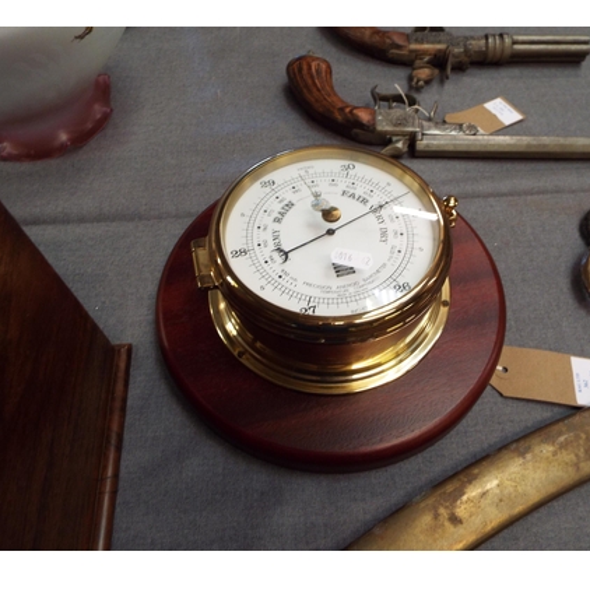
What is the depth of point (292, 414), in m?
0.448
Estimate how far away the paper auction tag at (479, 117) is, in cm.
66.1
